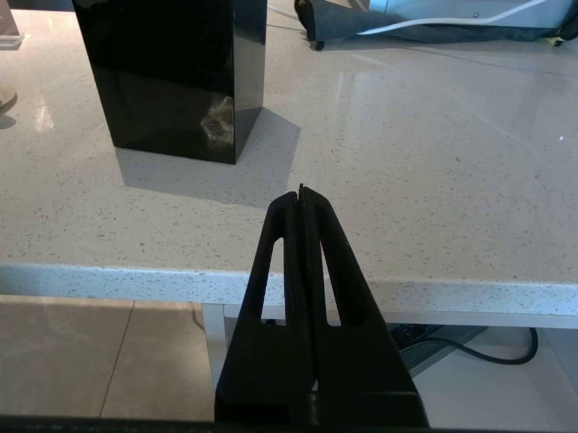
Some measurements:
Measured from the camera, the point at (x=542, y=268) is 0.311 m away.
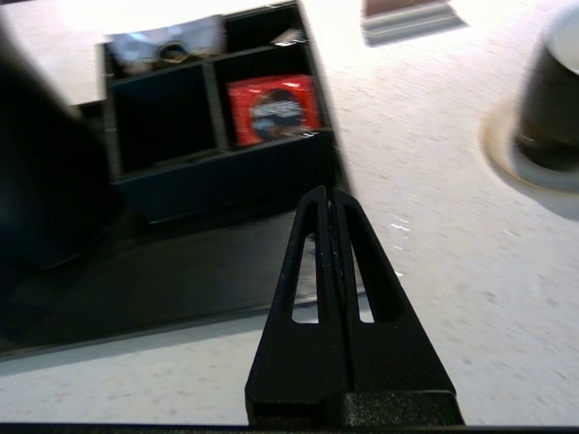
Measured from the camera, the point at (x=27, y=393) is 0.276 m away.
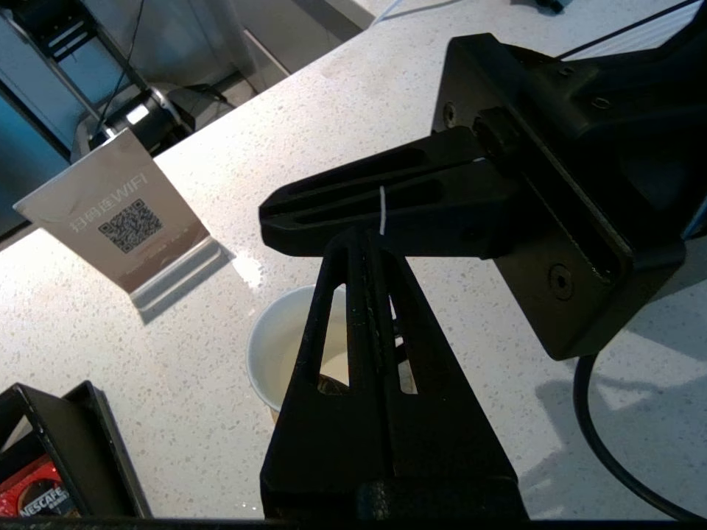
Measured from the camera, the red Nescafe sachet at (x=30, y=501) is 0.325 m away.
